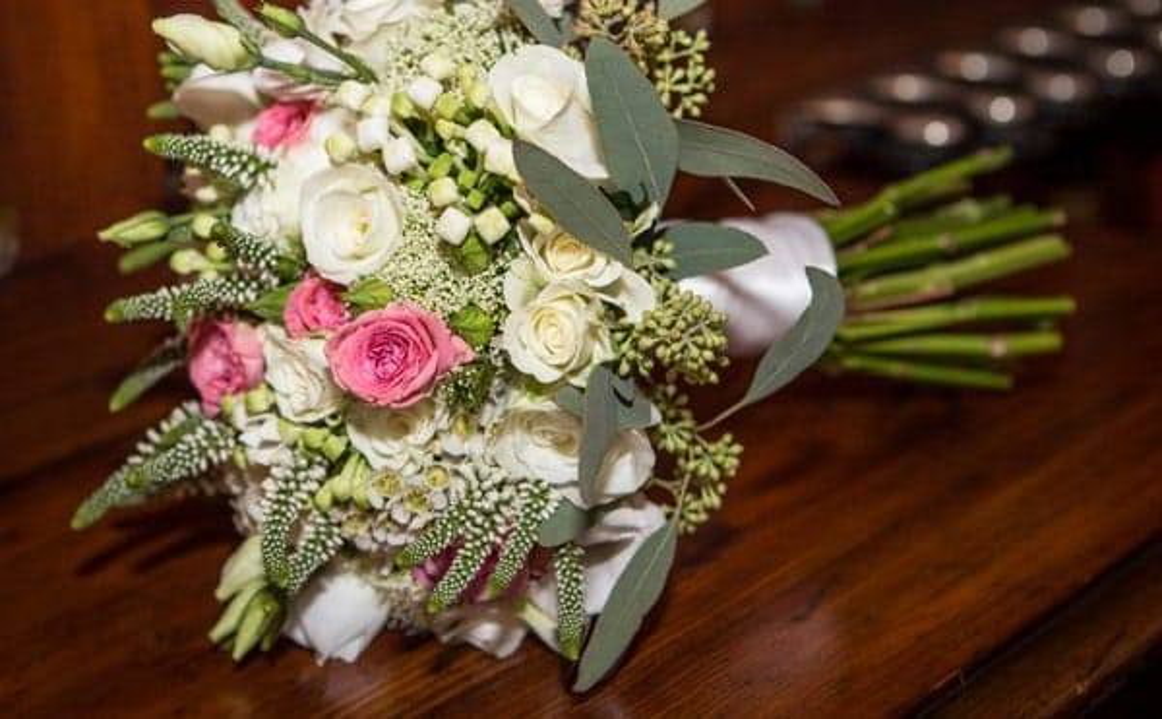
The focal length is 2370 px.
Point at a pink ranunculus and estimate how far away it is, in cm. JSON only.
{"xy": [394, 355], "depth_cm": 76.9}
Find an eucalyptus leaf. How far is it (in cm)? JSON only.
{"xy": [628, 605], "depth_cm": 80.2}
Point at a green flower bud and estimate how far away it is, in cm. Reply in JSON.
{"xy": [138, 229], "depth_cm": 82.5}
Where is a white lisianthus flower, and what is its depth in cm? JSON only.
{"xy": [560, 452], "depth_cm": 79.1}
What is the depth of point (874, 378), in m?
1.06
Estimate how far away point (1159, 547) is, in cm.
92.1
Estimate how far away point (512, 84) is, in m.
0.78
